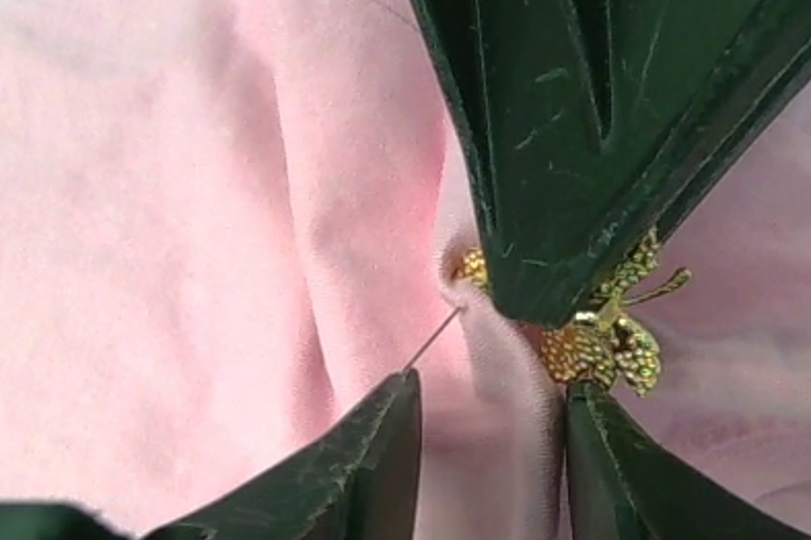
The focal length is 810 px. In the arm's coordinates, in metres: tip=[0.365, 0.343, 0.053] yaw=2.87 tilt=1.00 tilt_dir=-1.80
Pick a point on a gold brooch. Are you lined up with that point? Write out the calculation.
Gold brooch: at (606, 345)
Spot straight below the gripper: (490, 399)
Offset right in the image ≈ 0.020 m
Offset up in the image ≈ 0.009 m
Image right, in the arm's axes = (cos(yaw), sin(yaw)) = (cos(2.87), sin(2.87)) = (-0.963, 0.268)
Image up, in the arm's axes = (-sin(yaw), cos(yaw)) = (-0.268, -0.963)
Move = offset right × image right + offset up × image up = 0.020 × (-0.963, 0.268) + 0.009 × (-0.268, -0.963) = (-0.022, -0.003) m
Target = tip + move = (0.365, 0.343) + (-0.022, -0.003) = (0.343, 0.340) m
Distance to move = √((-0.022)² + (-0.003)²) = 0.022 m
Lined up (within 0.02 m)? 0.022 ≥ 0.02, so no
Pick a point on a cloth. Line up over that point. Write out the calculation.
Cloth: at (157, 194)
Spot straight below the gripper: (490, 399)
Offset right in the image ≈ -0.085 m
Offset up in the image ≈ 0.049 m
Image right, in the arm's axes = (cos(yaw), sin(yaw)) = (cos(2.87), sin(2.87)) = (-0.963, 0.268)
Image up, in the arm's axes = (-sin(yaw), cos(yaw)) = (-0.268, -0.963)
Move = offset right × image right + offset up × image up = -0.085 × (-0.963, 0.268) + 0.049 × (-0.268, -0.963) = (0.069, -0.070) m
Target = tip + move = (0.365, 0.343) + (0.069, -0.070) = (0.434, 0.273) m
Distance to move = √(0.069² + (-0.070)²) = 0.098 m
Lined up before moving (within 0.02 m)? 0.098 ≥ 0.02, so no
